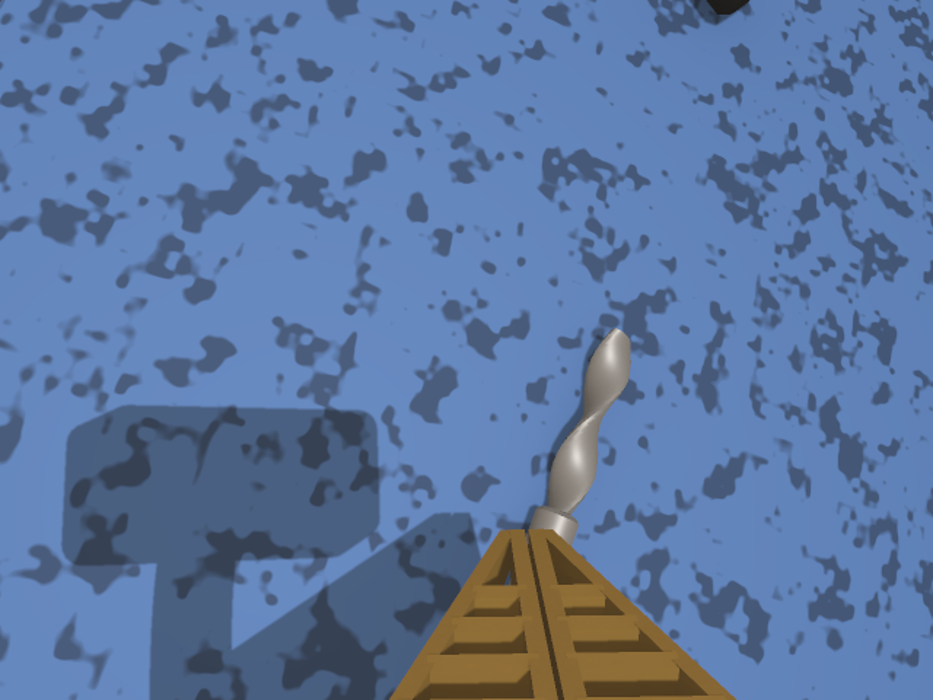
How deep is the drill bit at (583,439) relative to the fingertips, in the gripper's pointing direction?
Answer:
About 4.7 cm.
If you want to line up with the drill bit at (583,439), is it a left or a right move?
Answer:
My answer: right.
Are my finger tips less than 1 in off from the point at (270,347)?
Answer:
No.
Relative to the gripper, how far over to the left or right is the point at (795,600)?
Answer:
Should be 7.9 cm right.
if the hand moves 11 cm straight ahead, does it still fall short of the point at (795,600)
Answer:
No.
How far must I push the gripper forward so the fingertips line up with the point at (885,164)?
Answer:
Around 12.9 cm to go.
